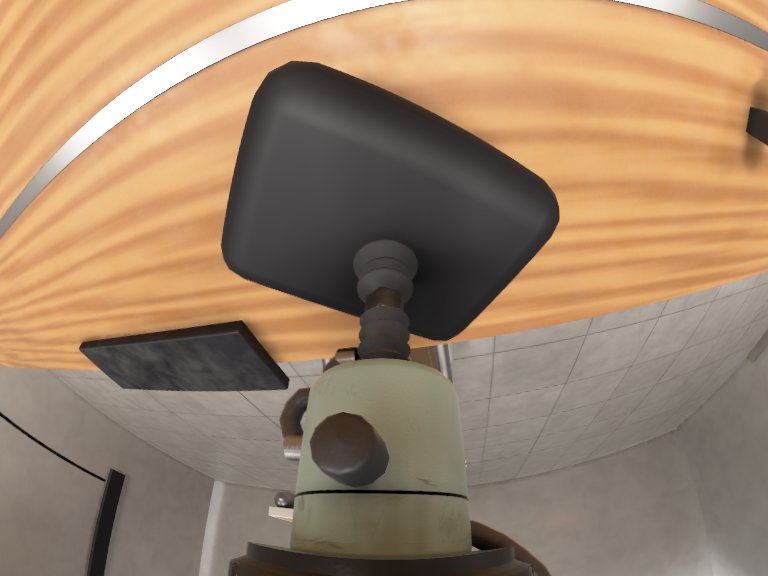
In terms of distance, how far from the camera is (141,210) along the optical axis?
10.90 inches

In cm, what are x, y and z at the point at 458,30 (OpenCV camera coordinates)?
(5.3, -18.4, 17.7)

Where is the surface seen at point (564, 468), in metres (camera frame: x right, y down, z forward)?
(2.951, 2.951, 4.187)

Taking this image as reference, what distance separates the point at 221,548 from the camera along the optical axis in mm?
4164

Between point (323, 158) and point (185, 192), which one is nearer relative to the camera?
point (323, 158)

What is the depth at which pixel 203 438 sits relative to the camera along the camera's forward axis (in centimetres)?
316.0

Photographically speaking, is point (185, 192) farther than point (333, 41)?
Yes

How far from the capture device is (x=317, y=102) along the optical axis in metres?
0.084

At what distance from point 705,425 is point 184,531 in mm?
8852

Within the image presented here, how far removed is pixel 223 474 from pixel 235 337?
594.4cm

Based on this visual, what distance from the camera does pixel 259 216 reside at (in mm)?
110

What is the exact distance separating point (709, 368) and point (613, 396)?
60.00 inches

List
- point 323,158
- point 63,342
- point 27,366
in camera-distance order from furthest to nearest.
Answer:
point 27,366, point 63,342, point 323,158

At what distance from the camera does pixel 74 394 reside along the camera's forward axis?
2.795 meters

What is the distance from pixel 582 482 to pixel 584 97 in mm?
5815

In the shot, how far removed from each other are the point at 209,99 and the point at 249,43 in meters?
0.059

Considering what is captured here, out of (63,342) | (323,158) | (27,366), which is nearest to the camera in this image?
(323,158)

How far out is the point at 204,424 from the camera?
2.797 metres

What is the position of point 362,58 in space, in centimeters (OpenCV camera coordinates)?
(-1.6, -16.6, 19.5)

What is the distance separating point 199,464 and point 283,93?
603.8 centimetres

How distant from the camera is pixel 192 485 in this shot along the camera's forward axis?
14.769ft

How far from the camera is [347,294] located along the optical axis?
0.447 feet

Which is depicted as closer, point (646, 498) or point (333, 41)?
point (333, 41)
